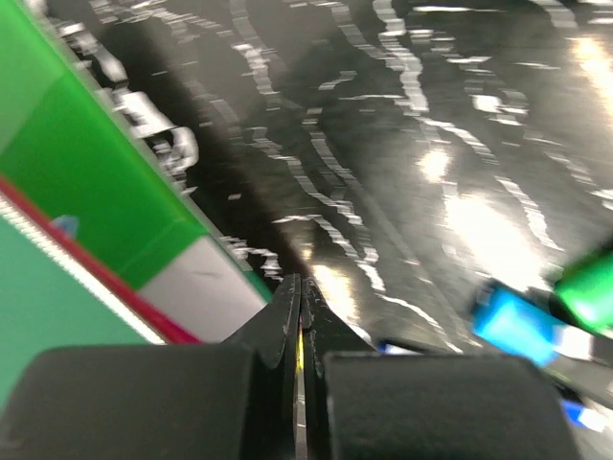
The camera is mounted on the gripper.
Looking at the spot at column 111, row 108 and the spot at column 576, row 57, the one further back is the spot at column 111, row 108.
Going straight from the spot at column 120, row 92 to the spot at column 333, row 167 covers 5 inches.
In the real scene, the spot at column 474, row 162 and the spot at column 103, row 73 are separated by 7 inches, point to point.
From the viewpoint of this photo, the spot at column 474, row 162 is 7 inches away.
